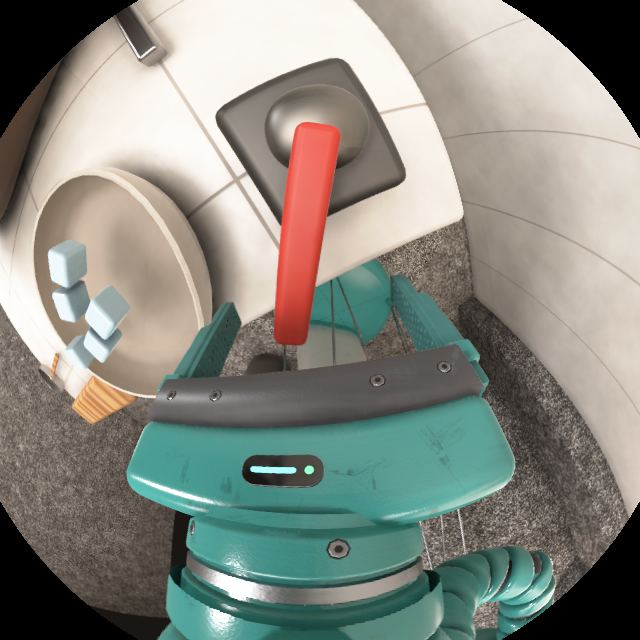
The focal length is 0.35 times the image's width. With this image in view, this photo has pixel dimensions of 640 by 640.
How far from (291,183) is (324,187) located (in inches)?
0.55

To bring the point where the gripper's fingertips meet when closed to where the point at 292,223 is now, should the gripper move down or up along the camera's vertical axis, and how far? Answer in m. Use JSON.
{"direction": "up", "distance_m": 0.028}

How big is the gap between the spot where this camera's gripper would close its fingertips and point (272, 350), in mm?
1162

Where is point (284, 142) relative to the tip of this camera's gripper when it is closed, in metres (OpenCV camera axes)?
(-0.010, -0.066, -0.076)

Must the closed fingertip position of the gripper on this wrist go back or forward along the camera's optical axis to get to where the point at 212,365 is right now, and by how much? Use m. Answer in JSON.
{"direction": "back", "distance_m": 0.041}

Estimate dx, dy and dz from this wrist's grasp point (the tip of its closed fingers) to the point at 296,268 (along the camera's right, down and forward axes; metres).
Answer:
(-0.005, -0.010, -0.051)

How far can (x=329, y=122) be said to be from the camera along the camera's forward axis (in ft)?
0.227

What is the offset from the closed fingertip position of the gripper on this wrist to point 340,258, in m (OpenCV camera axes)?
(0.028, -0.053, 0.082)

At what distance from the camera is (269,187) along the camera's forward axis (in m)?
0.108

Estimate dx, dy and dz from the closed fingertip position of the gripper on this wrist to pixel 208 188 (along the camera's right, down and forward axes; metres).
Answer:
(-0.105, -0.117, 0.022)

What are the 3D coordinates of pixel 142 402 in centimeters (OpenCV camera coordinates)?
(-166.1, 77.2, 150.4)

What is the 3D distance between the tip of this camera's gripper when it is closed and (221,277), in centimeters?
13.6

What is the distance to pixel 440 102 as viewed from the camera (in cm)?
48.9

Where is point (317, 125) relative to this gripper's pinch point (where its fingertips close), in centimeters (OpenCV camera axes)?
(0.5, -6.5, -8.6)

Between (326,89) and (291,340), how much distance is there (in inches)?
5.25

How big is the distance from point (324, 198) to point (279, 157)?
0.032m

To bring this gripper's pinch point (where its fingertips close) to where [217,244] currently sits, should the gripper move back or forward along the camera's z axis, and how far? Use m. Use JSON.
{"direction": "forward", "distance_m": 0.057}

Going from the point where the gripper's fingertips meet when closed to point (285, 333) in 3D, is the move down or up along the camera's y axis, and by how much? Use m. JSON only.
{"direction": "down", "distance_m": 0.021}

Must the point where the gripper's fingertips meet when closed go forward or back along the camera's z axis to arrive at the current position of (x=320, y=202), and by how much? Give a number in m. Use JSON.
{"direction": "back", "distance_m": 0.067}

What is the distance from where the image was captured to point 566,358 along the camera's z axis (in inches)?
18.87
